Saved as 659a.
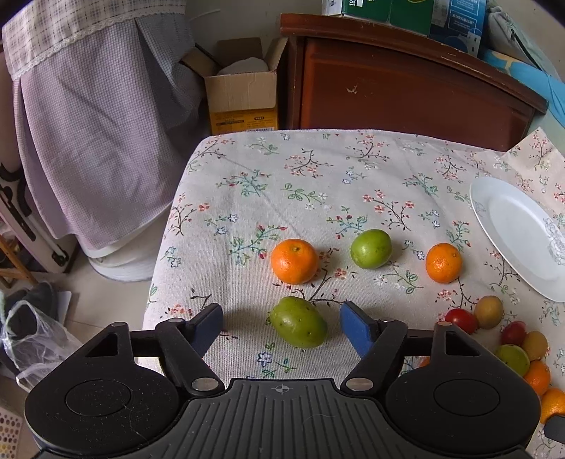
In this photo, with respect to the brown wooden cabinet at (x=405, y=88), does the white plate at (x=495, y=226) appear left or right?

right

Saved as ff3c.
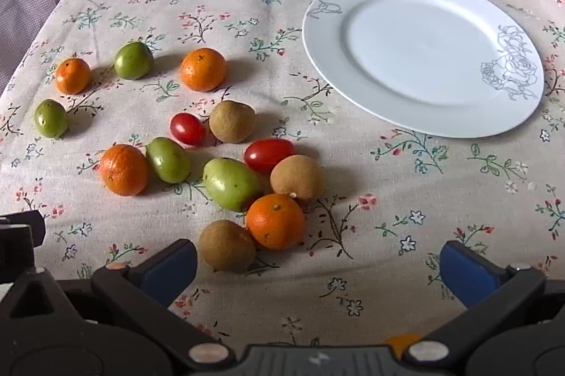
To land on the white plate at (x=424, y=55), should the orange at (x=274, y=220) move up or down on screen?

up

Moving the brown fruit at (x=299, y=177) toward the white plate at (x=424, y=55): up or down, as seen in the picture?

up

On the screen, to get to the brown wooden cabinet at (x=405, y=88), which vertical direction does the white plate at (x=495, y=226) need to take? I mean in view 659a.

up

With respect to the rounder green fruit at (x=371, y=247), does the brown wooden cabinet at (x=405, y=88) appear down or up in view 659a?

up

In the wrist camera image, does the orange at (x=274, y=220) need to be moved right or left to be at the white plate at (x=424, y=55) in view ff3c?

right

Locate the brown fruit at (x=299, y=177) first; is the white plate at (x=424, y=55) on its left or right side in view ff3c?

right

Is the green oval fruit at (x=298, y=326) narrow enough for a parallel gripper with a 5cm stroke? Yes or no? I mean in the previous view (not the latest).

yes

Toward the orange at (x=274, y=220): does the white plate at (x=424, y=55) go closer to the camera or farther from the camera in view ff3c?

closer

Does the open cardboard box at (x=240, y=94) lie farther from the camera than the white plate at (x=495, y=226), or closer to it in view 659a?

farther

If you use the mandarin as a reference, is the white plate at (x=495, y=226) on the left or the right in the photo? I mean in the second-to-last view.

right

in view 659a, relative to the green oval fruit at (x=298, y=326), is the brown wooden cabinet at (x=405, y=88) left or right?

right

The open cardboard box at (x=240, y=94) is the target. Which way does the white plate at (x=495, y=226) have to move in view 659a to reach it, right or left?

left

